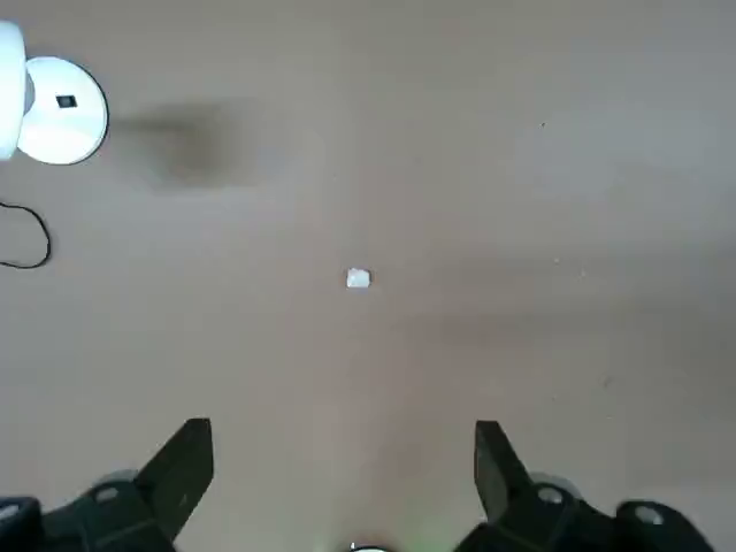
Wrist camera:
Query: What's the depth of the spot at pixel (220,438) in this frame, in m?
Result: 0.686m.
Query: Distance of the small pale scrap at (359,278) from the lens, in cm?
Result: 64.0cm.
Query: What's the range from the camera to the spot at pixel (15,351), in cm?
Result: 66.2cm.
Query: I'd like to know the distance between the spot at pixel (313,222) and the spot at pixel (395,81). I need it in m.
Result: 0.224m.
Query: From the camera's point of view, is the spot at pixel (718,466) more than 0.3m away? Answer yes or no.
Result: Yes.
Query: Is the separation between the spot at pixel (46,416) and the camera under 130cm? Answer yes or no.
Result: Yes.
